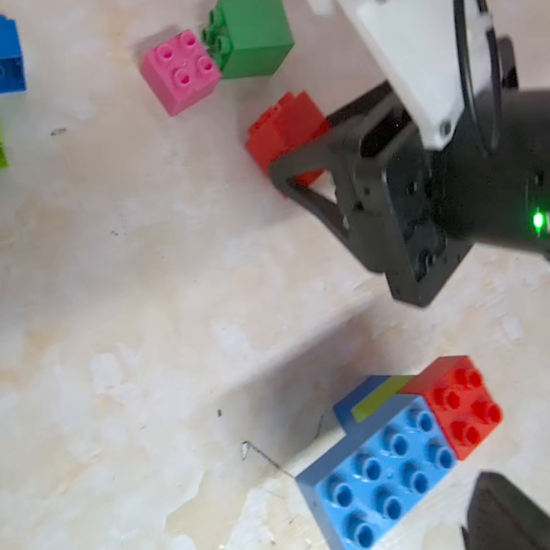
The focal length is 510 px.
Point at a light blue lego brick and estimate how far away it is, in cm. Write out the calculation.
Position in the image: (380, 472)
Edge pixels: (319, 526), (437, 423)
Span in the image = sqrt((437 - 319)**2 + (526 - 423)**2) = 157 px
True span ~ 6.5 cm
Distance = focal length * true span / span in the image = 510 * 6.5 / 157 = 21.1 cm
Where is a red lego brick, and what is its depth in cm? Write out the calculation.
Position in the image: (294, 123)
Edge pixels: (251, 154), (316, 105)
Span in the image = sqrt((316 - 251)**2 + (154 - 105)**2) = 81 px
True span ~ 4.2 cm
Distance = focal length * true span / span in the image = 510 * 4.2 / 81 = 26.4 cm
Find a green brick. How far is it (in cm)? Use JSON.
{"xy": [248, 41], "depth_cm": 28.1}
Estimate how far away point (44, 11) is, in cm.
28.3
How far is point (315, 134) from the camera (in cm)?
27.0
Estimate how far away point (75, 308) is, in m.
0.248
